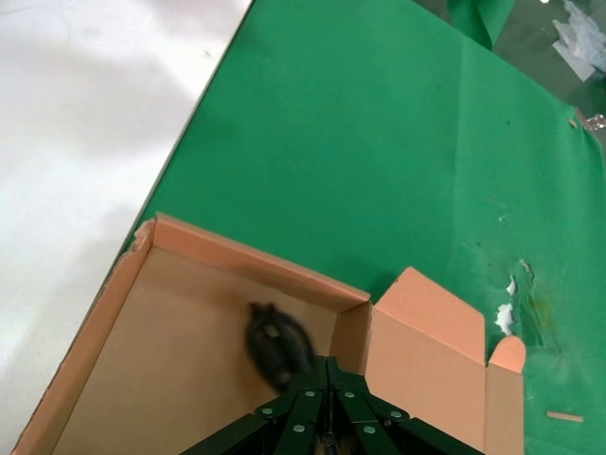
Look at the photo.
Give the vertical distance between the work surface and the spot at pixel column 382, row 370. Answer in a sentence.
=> Its height is 0.042 m.
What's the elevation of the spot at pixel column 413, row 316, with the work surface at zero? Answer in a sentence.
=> Its height is 0.037 m.
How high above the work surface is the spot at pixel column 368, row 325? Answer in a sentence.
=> It's 0.045 m up.
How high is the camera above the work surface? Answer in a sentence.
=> It's 0.301 m up.
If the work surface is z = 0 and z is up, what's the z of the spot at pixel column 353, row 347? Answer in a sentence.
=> Its height is 0.030 m.
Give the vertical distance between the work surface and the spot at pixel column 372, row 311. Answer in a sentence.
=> It's 0.047 m up.
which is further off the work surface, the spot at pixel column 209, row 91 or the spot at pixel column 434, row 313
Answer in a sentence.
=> The spot at pixel column 434, row 313 is higher.
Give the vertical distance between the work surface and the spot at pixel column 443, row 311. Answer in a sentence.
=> It's 0.029 m up.
